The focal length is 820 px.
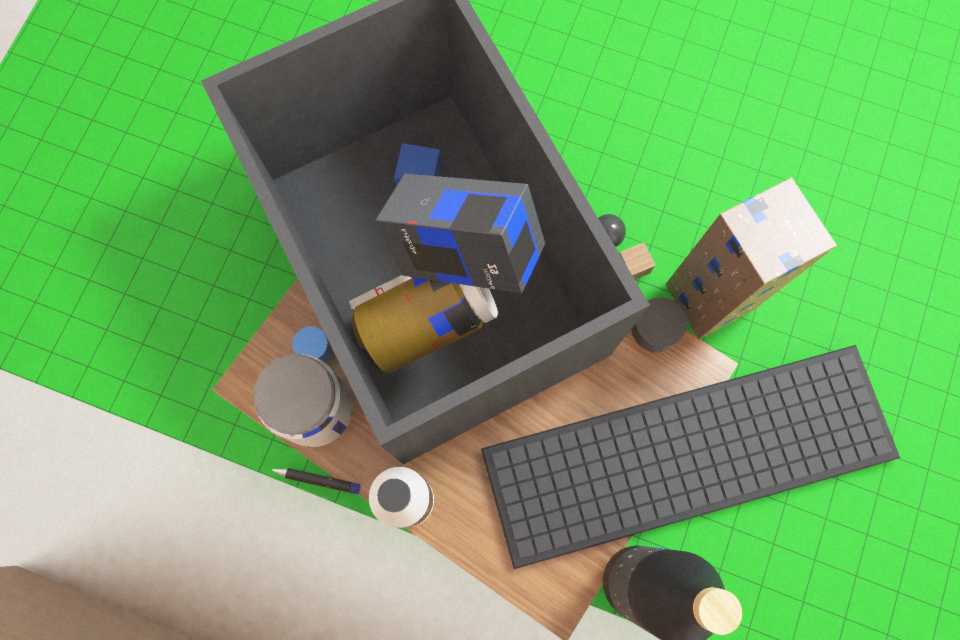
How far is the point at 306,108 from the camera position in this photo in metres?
0.87

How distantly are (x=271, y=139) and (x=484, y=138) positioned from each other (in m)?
0.24

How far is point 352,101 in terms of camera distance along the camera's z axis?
35.56 inches

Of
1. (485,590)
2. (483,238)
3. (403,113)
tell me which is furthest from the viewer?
(485,590)

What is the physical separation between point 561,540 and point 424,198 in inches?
15.37

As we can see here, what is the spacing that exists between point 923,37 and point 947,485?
21.66 inches

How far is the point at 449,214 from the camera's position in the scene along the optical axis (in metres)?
0.69

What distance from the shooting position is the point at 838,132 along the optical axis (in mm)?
996

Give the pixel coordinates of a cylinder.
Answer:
(312, 343)

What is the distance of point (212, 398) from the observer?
3.002ft

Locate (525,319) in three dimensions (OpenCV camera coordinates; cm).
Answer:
(5.2, -0.1, 93.4)

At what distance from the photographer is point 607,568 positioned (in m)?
0.86

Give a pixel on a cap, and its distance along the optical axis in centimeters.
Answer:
(660, 325), 90.5 centimeters

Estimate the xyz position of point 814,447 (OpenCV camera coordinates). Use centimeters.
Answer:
(36.0, 13.7, 88.7)

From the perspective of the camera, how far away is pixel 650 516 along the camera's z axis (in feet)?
2.85

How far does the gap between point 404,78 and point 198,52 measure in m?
0.29

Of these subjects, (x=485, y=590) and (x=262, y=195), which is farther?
(x=485, y=590)

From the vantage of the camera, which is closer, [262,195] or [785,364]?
[262,195]

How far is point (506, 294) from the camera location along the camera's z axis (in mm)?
941
